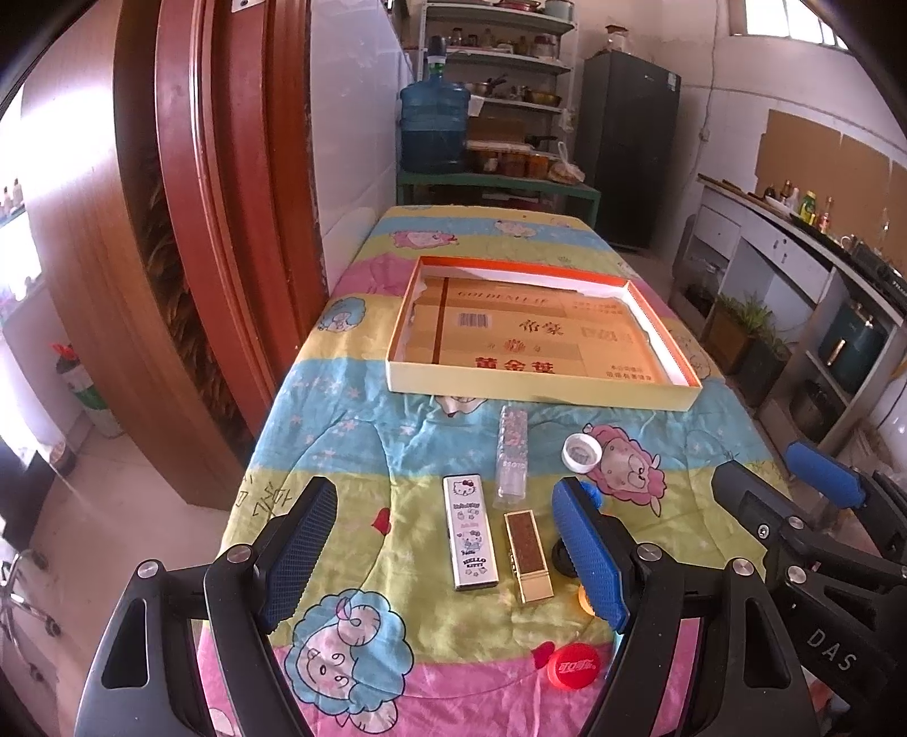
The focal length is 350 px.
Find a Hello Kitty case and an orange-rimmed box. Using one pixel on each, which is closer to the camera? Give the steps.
Hello Kitty case: pixel (464, 497), depth ~ 22.0 cm
Orange-rimmed box: pixel (480, 329), depth ~ 36.5 cm
Comparison: 22.0 < 36.5
Closer: Hello Kitty case
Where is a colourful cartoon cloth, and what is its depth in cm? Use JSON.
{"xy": [382, 648], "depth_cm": 15.3}
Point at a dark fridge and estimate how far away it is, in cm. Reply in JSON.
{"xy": [612, 160], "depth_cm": 173.9}
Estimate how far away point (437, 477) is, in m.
0.239
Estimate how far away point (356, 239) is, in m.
0.552
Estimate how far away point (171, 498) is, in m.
0.716
